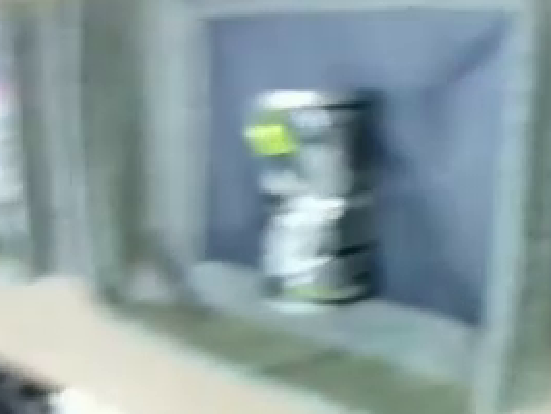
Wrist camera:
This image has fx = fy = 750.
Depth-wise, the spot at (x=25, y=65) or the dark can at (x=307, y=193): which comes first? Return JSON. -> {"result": "dark can at (x=307, y=193)"}
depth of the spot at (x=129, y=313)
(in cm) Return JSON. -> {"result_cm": 45.7}
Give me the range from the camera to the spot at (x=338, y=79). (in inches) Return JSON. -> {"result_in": 16.1}
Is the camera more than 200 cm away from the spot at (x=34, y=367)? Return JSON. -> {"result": false}
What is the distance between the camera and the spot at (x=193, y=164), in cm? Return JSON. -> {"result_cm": 48.8}
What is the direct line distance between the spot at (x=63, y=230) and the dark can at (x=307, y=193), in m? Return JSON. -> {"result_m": 0.246}
